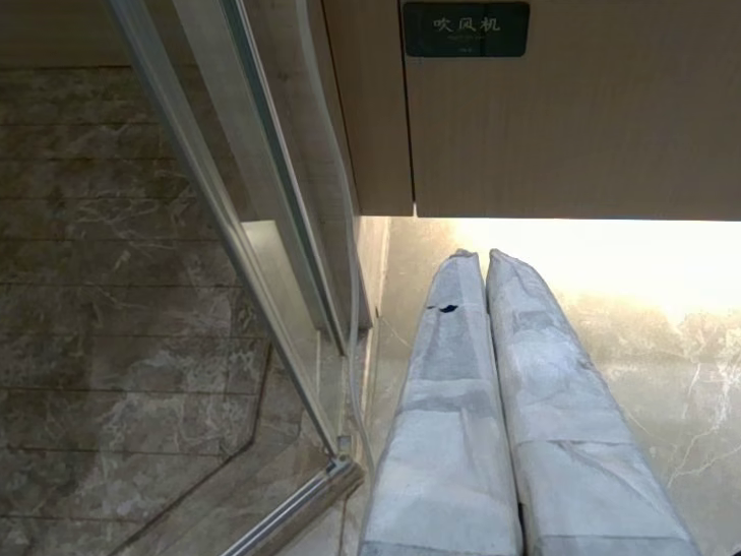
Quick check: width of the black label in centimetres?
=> 4.2
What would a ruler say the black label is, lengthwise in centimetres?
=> 9.5
